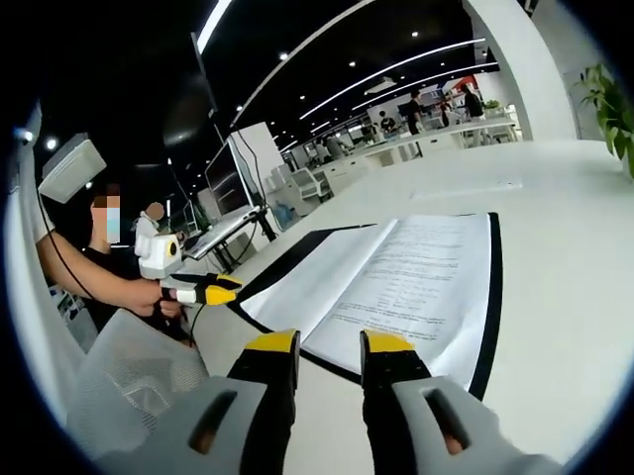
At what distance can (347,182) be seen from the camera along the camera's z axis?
293.4cm

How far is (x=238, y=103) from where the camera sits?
323.7 centimetres

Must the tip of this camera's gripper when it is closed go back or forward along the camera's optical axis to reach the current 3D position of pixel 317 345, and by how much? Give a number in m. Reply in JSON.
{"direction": "forward", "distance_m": 0.084}

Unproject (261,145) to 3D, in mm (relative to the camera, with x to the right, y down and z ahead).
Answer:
(-1537, -2268, 4409)

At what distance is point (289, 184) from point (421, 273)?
12.566 ft

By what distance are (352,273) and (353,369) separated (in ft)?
0.518

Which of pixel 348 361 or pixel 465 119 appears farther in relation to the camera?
pixel 465 119

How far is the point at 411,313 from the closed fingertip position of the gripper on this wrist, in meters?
0.106

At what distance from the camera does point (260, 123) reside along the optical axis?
4.475m

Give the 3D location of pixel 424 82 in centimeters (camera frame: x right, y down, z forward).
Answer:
(302.4, -491.0, 450.8)

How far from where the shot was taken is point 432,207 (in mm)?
409

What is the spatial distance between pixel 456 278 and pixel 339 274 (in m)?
0.178

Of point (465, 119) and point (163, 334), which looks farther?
point (465, 119)

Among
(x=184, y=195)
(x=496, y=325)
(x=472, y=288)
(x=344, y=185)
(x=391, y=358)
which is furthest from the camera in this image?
(x=344, y=185)

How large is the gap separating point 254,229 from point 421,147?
2.053 metres

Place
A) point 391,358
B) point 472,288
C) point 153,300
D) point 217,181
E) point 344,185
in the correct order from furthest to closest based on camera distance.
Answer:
1. point 344,185
2. point 217,181
3. point 153,300
4. point 472,288
5. point 391,358

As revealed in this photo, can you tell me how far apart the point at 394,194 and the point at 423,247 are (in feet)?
1.178

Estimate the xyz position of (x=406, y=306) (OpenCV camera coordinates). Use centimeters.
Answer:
(8.5, 6.8, 20.3)

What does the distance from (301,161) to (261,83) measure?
2728 mm

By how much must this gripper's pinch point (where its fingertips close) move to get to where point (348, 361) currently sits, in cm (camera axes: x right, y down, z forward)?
(1.7, 5.2, 4.9)

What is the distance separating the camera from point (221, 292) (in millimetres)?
285

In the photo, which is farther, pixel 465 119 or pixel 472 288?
pixel 465 119

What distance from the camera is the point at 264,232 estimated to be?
2.789ft

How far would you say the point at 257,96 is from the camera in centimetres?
336.5

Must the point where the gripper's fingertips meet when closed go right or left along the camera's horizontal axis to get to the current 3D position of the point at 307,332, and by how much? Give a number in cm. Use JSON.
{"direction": "left", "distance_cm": 2.6}

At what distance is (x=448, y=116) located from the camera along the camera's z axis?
329.0 cm

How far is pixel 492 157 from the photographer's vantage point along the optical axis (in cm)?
51.4
